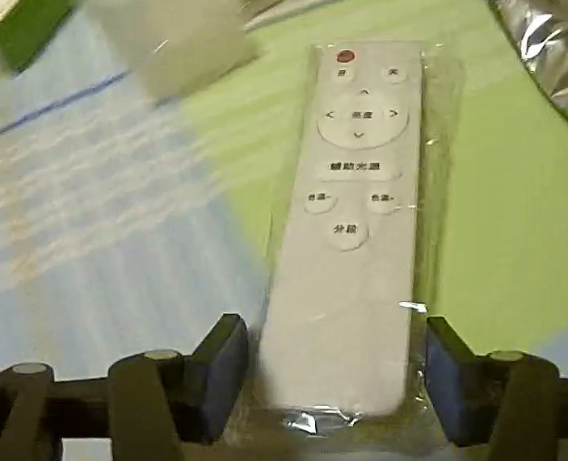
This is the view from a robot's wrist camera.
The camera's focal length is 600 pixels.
Q: Can you tell me whether the point at (14, 274) or the point at (105, 42) is closer to the camera?
A: The point at (14, 274)
Q: The point at (248, 285) and the point at (105, 42): distance?
A: Roughly 13.8 cm
Q: quick check: the point at (96, 63) or the point at (248, 285) closer to cam?
A: The point at (248, 285)
Q: please estimate depth for the point at (259, 81)
A: Roughly 23.0 cm
Q: So how far is the point at (96, 63) from the point at (14, 274)?
A: Roughly 10.1 cm
Q: depth from camera for the point at (89, 154)
A: Roughly 21.8 cm
